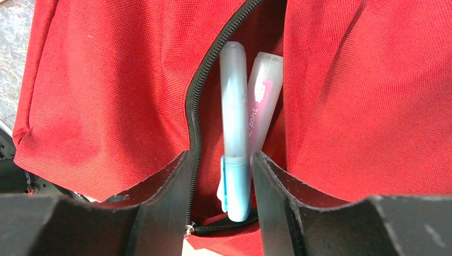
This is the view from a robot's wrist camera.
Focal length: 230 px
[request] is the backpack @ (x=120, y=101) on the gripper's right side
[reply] no
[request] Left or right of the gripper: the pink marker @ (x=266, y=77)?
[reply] right
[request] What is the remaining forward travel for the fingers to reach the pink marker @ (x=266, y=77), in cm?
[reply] 4.6 centimetres
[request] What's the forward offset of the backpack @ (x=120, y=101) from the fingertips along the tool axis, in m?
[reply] 0.022 metres
